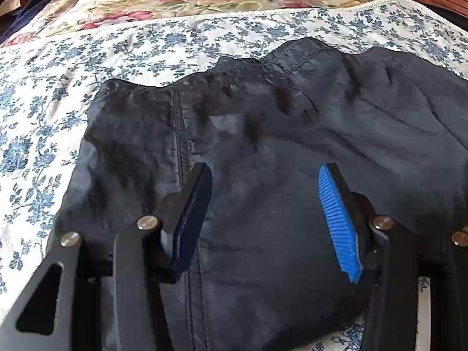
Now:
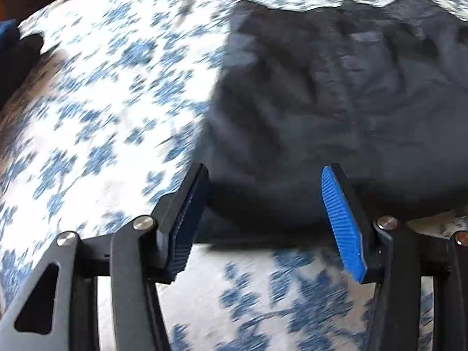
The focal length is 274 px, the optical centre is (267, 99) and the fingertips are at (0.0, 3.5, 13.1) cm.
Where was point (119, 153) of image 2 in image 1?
[6, 281]
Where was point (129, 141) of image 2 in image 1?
[12, 266]
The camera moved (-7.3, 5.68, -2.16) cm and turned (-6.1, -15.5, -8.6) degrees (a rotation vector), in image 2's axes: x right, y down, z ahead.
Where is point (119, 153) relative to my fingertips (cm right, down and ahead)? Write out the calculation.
In image 1: (6, 281)
Lens distortion: too large to triangulate
Depth ≈ 18.6 cm
Right of the camera ≈ -11.4 cm
Down from the camera ≈ 4.2 cm
From the fingertips = (right, down, depth) − fingertips = (-11.4, 4.2, 18.6) − (0.0, 3.5, 13.1) = (-11.4, 0.7, 5.5) cm
Between the fingers? no
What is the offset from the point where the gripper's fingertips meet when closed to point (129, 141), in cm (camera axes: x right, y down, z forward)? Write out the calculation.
In image 1: (12, 266)
Lens distortion: too large to triangulate
Depth ≈ 19.9 cm
Right of the camera ≈ -11.1 cm
Down from the camera ≈ 3.3 cm
From the fingertips = (right, down, depth) − fingertips = (-11.1, 3.3, 19.9) − (0.0, 3.5, 13.1) = (-11.1, -0.2, 6.8) cm
Between the fingers? no
